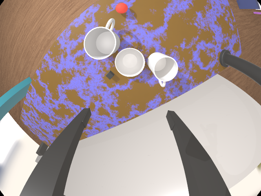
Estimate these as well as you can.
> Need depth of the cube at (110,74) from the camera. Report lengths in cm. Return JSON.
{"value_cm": 35.3}
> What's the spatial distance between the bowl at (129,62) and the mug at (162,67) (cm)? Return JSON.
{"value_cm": 12.8}
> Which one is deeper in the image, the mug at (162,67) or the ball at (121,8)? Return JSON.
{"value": "mug"}
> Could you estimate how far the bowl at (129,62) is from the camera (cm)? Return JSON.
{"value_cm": 34.7}
